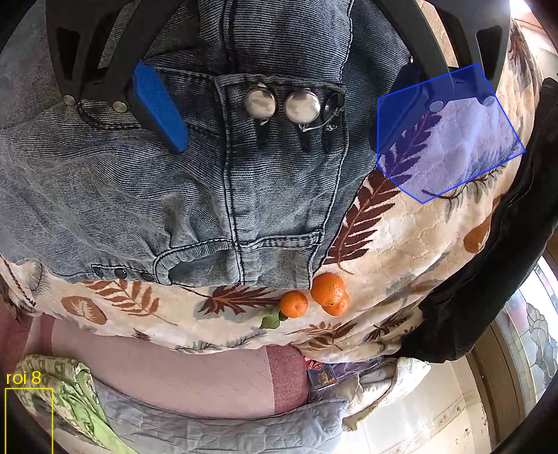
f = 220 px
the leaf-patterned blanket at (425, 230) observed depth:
19 cm.
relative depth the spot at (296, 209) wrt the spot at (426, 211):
-4 cm.
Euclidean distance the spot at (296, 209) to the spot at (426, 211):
14 cm.
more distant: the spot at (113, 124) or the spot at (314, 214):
The spot at (314, 214).
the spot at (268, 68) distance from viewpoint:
8 cm.
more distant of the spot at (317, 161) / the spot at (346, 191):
The spot at (346, 191).
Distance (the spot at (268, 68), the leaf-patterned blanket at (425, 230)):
21 cm.
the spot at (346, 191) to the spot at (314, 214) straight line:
3 cm.
